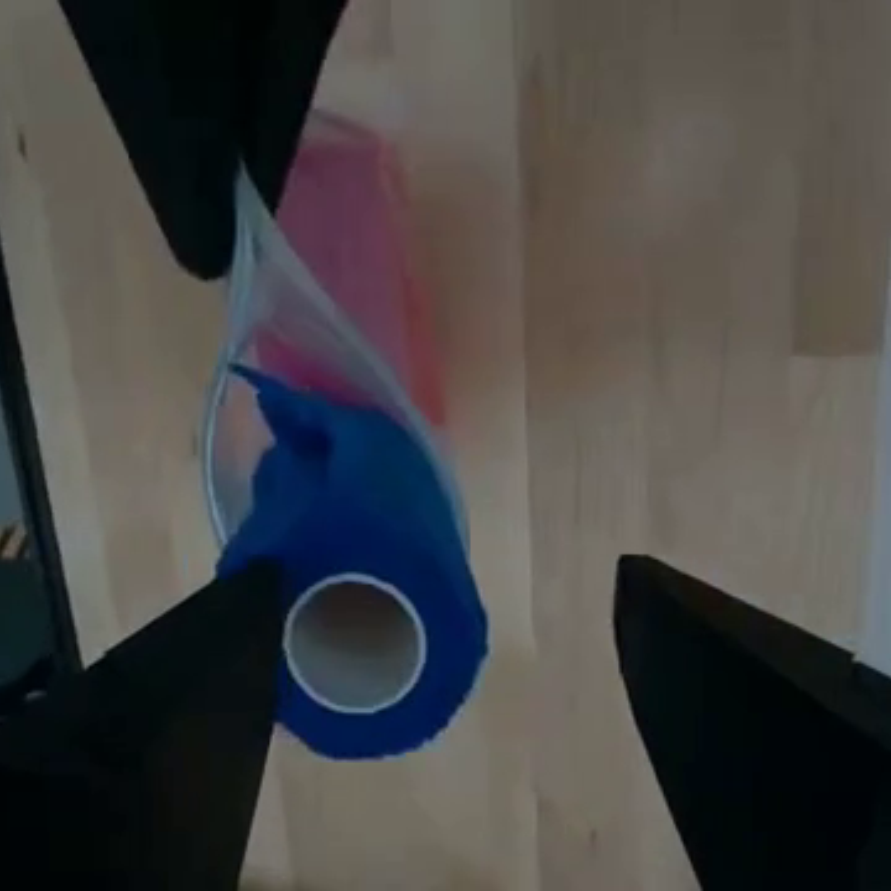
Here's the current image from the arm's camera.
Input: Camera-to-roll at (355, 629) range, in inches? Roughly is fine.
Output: It's about 5 in away.
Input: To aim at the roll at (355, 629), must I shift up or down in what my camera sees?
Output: Should be down.
